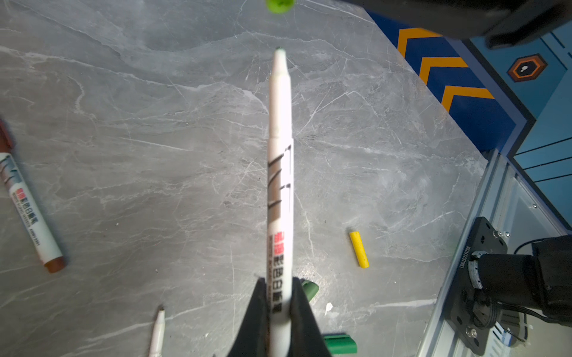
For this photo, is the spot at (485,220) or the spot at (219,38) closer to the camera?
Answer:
the spot at (219,38)
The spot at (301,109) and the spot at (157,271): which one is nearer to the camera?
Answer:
the spot at (157,271)
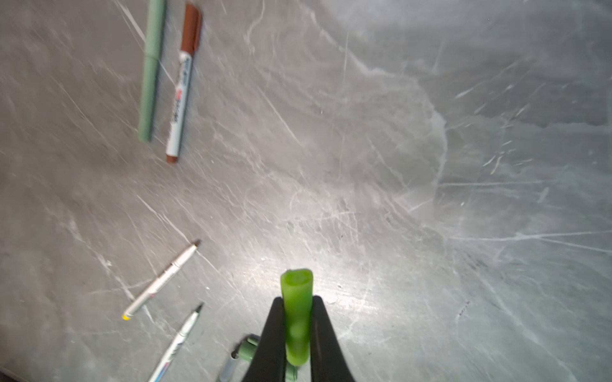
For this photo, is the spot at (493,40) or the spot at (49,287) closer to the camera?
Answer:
the spot at (493,40)
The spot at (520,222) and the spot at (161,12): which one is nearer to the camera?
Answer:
the spot at (520,222)
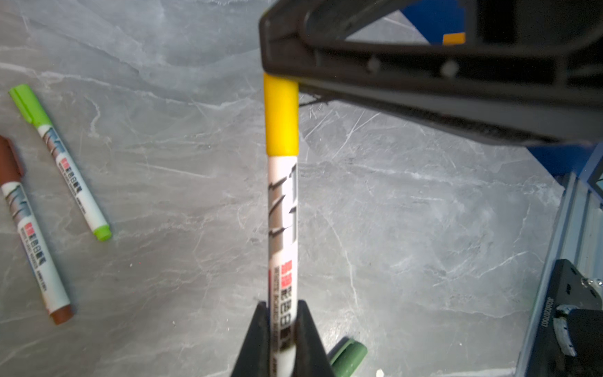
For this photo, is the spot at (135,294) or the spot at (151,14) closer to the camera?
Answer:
the spot at (135,294)
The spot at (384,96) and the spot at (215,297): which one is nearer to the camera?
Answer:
the spot at (384,96)
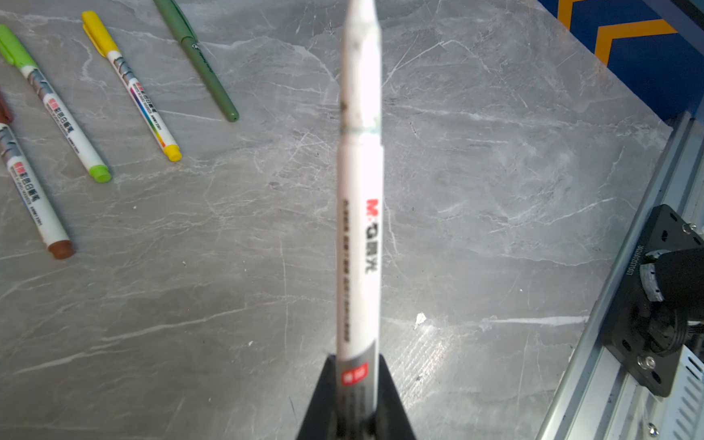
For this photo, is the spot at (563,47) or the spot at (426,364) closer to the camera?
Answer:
the spot at (426,364)
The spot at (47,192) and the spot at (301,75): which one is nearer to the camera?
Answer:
the spot at (47,192)
